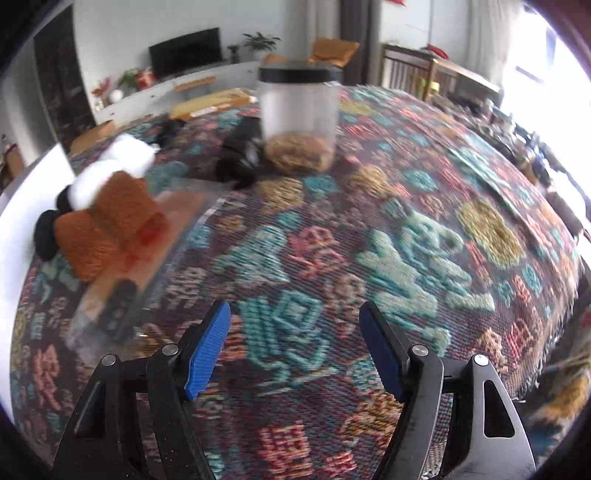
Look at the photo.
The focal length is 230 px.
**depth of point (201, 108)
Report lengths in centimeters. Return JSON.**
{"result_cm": 39.1}

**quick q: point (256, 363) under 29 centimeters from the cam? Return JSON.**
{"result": true}

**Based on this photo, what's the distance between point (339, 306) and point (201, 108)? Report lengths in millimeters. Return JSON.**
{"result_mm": 467}

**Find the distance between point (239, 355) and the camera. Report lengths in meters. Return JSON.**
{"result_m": 0.128}

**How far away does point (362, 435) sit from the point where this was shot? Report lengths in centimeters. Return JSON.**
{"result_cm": 9.4}

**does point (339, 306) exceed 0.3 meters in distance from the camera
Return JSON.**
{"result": false}

